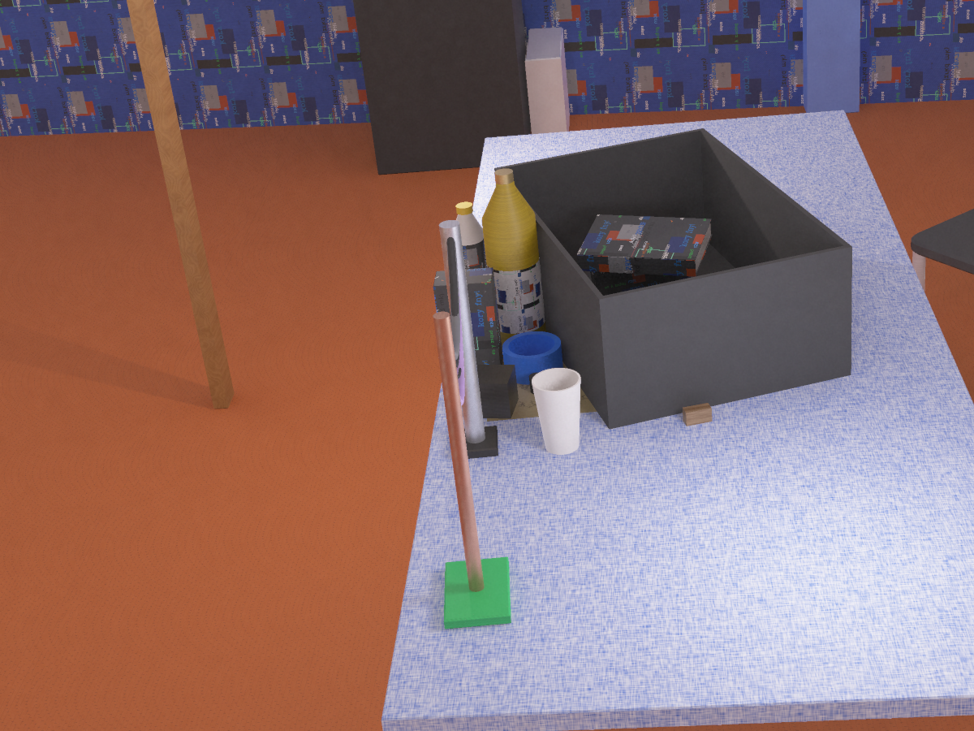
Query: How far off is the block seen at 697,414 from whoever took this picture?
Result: The block seen at 697,414 sits about 2.32 m away.
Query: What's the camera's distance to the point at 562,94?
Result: Roughly 5.28 m.
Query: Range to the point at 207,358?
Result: Roughly 3.88 m from the viewpoint.
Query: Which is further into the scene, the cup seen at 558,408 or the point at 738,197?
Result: The point at 738,197 sits farther back.
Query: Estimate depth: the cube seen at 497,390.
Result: I'd say 2.38 m.
